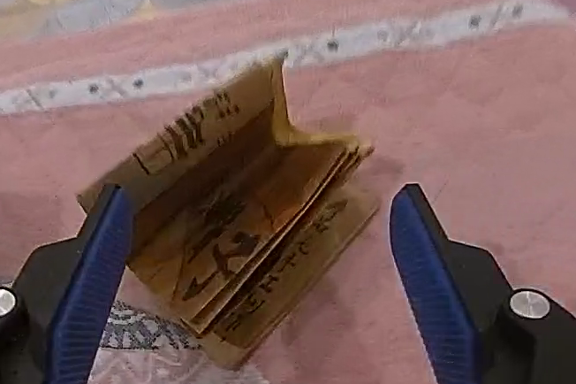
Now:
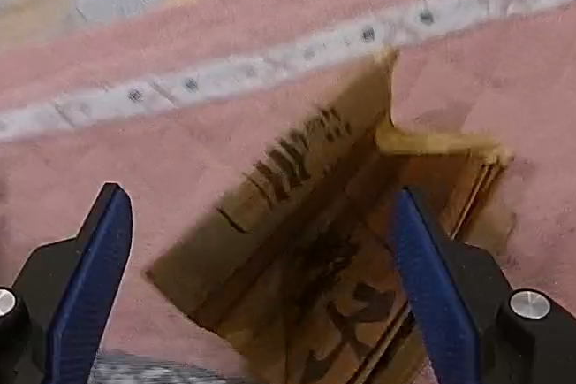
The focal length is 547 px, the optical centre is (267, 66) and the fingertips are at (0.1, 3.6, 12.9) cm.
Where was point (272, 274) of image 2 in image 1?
[178, 225]
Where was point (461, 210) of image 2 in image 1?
[319, 185]
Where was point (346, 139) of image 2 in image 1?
[236, 118]
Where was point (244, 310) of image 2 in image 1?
[152, 249]
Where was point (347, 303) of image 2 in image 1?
[227, 245]
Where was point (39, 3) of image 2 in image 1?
[25, 11]
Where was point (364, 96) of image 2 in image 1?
[251, 87]
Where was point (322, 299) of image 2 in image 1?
[210, 244]
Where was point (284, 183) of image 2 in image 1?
[184, 143]
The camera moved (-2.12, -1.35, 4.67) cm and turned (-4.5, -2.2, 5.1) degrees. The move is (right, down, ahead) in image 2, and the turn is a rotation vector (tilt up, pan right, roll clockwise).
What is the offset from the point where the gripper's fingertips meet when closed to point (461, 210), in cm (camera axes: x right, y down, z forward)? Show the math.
In image 1: (319, 185)
Lens distortion: too large to triangulate
Depth by eye ≈ 12.7 cm
Right of the camera ≈ 4.8 cm
Down from the camera ≈ 3.6 cm
From the fingertips = (right, down, depth) - fingertips = (4.8, 3.6, 12.7) - (0.1, 3.6, 12.9) = (4.7, 0.0, -0.2) cm
Would closing now pinch that exact spot? maybe
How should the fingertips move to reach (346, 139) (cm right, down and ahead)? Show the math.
In image 1: (236, 118)
Lens distortion: small
With the camera's turn undone = (236, 118) rotated by (4.5, 2.2, -5.1) degrees = (260, 76)
Shift in x = 260 - 346 = -86 px
Pixels from centre = 260 - 267 = -7 px
Depth = (focal length · move right - pixels from centre · move ahead) / shift = (547 · (-2.12) - (-7) · 4.67) / (-86) = (-1159.64 - (-32.69)) / (-86) = -1126.95 / (-86) = 13.1 cm
Right of the camera = (x - centre x) · depth / focal length = (346 - 267) · 13.1 / 547 = 1.9 cm
Down from the camera = (y - centre y) · depth / focal length = (139 - 66) · 13.1 / 547 = 1.7 cm
From the fingertips = (right, down, depth) - fingertips = (1.9, 1.7, 13.1) - (0.1, 3.6, 12.9) = (1.8, -1.9, 0.2) cm
Would closing now pinch that exact spot? maybe
